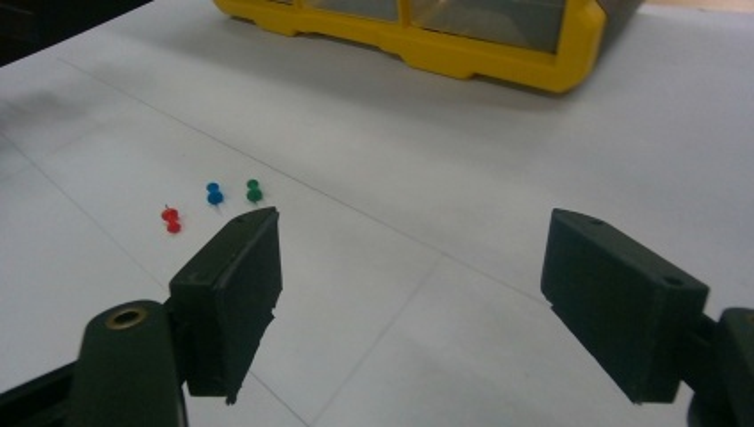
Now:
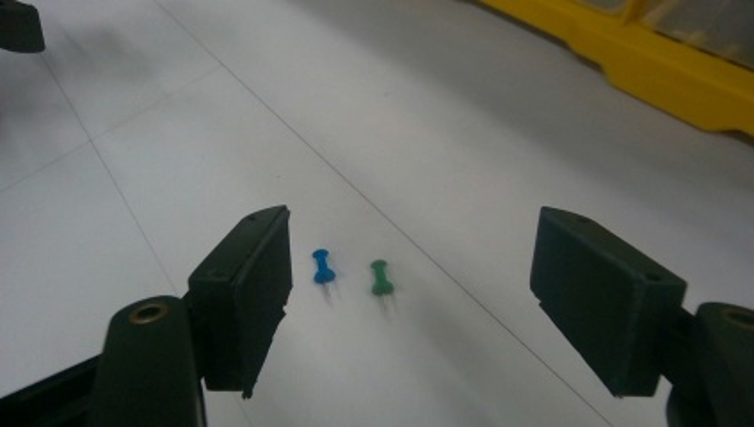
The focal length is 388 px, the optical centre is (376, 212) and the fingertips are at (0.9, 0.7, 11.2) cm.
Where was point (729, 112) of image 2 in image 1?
[468, 63]
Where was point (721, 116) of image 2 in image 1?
[467, 67]
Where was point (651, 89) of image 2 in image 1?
[431, 62]
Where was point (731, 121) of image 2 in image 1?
[472, 68]
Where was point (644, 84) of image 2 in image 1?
[426, 60]
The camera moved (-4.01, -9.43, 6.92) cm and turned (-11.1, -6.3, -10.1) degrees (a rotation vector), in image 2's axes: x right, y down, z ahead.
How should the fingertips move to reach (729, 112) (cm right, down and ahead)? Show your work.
Match in image 1: (468, 63)
Lens distortion: small
Corrected for the turn = (468, 63) rotated by (11.1, 6.3, 10.1) degrees = (562, -13)
Parallax in x = 562 - 729 = -167 px
Pixels from centre = 562 - 376 = 186 px
Depth = (focal length · move right - pixels from centre · move ahead) / parallax = (388 · (-4.01) - 186 · 6.92) / (-167) = (-1555.88 - 1287.12) / (-167) = -2843 / (-167) = 17.0 cm
Right of the camera ≈ 15.6 cm
Down from the camera ≈ -4.5 cm
Offset = (right, down, depth) - fingertips = (15.6, -4.5, 17.0) - (0.9, 0.7, 11.2) = (14.7, -5.2, 5.8) cm
Between the fingers? no
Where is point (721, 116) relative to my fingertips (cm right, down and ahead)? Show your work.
Match in image 1: (467, 67)
Lens distortion: small
Corrected for the turn = (467, 67) rotated by (11.1, 6.3, 10.1) degrees = (560, -8)
Parallax in x = 560 - 721 = -161 px
Pixels from centre = 560 - 376 = 184 px
Depth = (focal length · move right - pixels from centre · move ahead) / parallax = (388 · (-4.01) - 184 · 6.92) / (-161) = (-1555.88 - 1273.28) / (-161) = -2829.16 / (-161) = 17.6 cm
Right of the camera ≈ 15.8 cm
Down from the camera ≈ -4.4 cm
Offset = (right, down, depth) - fingertips = (15.8, -4.4, 17.6) - (0.9, 0.7, 11.2) = (14.9, -5.1, 6.4) cm
Between the fingers? no
